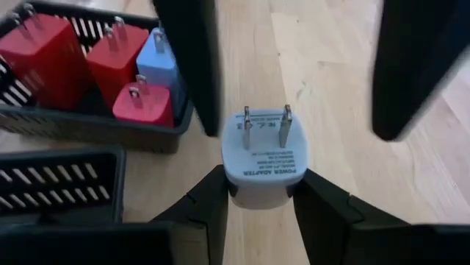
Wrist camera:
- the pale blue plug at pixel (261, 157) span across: 0.030 meters
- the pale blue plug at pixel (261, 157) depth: 0.085 meters
